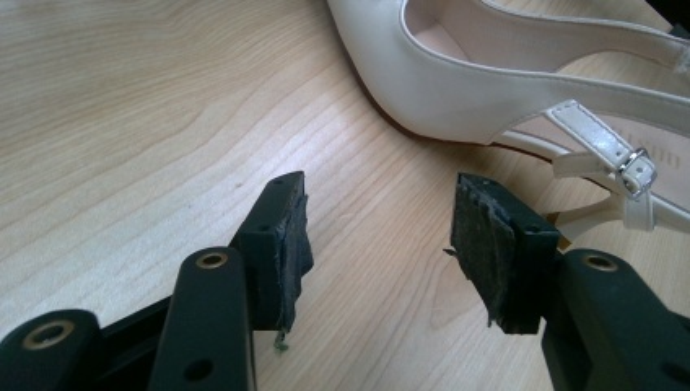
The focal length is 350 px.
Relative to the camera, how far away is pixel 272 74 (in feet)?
0.55

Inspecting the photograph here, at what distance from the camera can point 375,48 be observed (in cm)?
16.4

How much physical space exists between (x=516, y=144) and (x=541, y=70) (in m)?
0.05

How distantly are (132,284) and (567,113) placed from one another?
0.15 metres

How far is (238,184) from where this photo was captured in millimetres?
139

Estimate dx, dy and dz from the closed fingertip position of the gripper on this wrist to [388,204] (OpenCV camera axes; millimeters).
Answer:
(10, 2, 49)

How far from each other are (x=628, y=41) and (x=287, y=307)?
0.551ft

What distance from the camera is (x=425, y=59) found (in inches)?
5.99

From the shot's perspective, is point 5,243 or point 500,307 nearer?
point 500,307

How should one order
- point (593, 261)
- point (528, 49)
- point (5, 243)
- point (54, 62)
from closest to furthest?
point (593, 261), point (5, 243), point (54, 62), point (528, 49)

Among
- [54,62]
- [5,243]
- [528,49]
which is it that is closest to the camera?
[5,243]

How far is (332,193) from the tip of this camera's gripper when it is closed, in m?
0.04

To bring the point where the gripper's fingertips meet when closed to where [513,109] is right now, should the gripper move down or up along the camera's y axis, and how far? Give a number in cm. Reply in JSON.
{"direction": "up", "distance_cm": 3.5}

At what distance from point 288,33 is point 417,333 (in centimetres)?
15.6

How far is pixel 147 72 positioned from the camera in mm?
145

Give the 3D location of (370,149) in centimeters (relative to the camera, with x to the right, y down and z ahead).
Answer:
(1.2, -2.2, 17.0)

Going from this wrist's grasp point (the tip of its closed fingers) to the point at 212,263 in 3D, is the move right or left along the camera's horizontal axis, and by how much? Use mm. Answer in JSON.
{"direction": "left", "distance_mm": 37}

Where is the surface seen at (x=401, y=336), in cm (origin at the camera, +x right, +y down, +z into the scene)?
(2.2, 5.5, 13.8)

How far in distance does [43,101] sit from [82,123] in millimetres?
15

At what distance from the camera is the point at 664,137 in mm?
129

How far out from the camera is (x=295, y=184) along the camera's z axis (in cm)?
9.6

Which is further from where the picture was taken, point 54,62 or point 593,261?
point 54,62

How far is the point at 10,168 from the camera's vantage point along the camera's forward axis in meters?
0.11

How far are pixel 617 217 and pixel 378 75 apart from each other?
0.414ft

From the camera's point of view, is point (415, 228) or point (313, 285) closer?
point (313, 285)

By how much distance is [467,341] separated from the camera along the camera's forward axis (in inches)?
5.81

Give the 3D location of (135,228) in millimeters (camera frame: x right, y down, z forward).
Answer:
(-72, 11, 120)
